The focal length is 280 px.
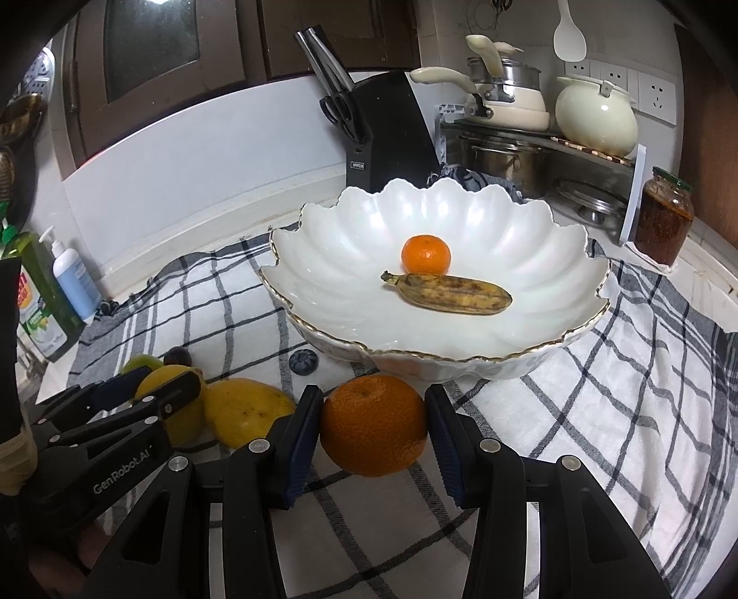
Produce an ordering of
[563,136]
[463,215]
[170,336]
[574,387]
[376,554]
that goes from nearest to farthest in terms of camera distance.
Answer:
[376,554], [574,387], [170,336], [463,215], [563,136]

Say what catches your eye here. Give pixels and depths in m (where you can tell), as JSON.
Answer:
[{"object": "white bowl", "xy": [461, 357]}, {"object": "orange", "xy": [374, 424], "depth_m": 0.098}]

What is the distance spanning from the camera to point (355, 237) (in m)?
0.311

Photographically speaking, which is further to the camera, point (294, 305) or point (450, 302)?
point (450, 302)

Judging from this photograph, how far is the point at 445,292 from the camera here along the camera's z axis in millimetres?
215

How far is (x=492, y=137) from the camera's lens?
401 millimetres

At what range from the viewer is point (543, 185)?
0.440 metres

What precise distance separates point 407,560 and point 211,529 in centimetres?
11.7

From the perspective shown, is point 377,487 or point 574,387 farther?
point 574,387

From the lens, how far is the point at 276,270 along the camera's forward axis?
20.6cm

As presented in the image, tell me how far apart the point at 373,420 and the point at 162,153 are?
499 mm

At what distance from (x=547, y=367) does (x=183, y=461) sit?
0.225 meters

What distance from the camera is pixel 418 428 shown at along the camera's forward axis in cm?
10.3

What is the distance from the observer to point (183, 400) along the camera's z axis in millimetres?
130

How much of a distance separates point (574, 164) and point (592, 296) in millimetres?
471

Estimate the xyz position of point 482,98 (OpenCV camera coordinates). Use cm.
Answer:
(19.4, -38.8, 36.6)

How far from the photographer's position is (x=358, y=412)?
102 mm

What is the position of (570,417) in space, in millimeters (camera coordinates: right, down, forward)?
(134, 69, 152)
